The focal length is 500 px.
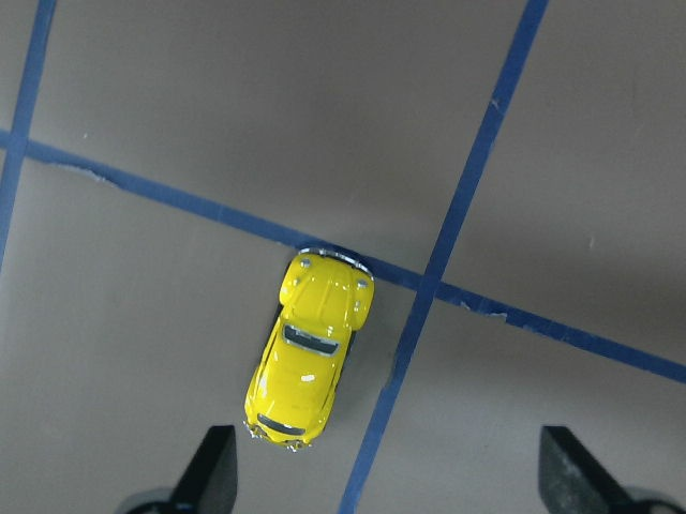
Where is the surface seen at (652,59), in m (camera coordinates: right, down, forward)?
(0.154, -0.101, 0.249)

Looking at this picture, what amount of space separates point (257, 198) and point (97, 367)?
0.141 meters

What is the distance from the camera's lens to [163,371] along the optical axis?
29.3 centimetres

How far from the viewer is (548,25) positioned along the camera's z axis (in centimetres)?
24.9

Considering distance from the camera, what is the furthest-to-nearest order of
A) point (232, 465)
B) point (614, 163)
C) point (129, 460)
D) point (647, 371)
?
point (129, 460) > point (647, 371) > point (614, 163) > point (232, 465)

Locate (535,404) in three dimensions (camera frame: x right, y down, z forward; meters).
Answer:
(0.109, 0.084, 0.286)

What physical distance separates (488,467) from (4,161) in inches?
12.85

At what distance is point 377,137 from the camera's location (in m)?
0.263

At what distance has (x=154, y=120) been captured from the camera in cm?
26.6

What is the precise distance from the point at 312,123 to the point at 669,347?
233mm

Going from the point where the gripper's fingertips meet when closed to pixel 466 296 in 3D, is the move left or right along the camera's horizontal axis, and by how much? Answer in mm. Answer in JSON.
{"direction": "right", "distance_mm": 55}

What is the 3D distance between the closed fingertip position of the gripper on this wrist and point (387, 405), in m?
0.134

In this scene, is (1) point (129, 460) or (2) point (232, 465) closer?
(2) point (232, 465)

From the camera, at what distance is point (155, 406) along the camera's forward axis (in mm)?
297

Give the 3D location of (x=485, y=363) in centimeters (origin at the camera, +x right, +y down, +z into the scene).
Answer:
(7.9, 6.0, 28.3)

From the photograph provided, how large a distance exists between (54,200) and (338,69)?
173 millimetres

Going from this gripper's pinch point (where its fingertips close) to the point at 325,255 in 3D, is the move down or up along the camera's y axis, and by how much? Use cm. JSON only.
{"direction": "up", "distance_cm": 5.9}

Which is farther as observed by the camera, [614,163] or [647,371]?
[647,371]

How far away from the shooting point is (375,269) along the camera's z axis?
27.6 centimetres

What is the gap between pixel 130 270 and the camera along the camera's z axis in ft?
0.925

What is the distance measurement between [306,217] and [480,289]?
104 mm

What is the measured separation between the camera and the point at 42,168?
273 millimetres

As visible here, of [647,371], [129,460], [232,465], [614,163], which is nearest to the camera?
[232,465]

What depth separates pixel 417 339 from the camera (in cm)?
28.2

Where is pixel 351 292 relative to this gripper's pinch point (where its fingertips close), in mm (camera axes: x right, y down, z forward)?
(-10, -40, 94)

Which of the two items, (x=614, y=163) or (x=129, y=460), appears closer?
(x=614, y=163)

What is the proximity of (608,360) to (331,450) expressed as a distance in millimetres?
167
